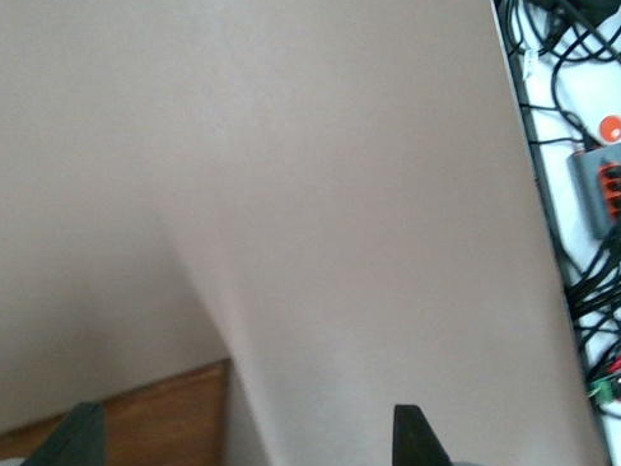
Input: Check whether the distance from the camera to pixel [383, 395] exceeds 100 cm. Write 1 for yes and 0 for no.
Output: 0
Input: Check whether the distance from the camera to pixel [381, 177] exceeds 100 cm. Write 1 for yes and 0 for no.
Output: 0
Input: Check whether the distance from the camera to pixel [615, 293] exceeds 120 cm. Write 1 for yes and 0 for no.
Output: 0
Input: Check whether the distance from the camera to pixel [451, 129] exceeds 20 cm. Write 1 for yes and 0 for no.
Output: 1
Input: Check whether the distance from the camera to pixel [364, 83] exceeds 20 cm. Write 1 for yes and 0 for no.
Output: 1
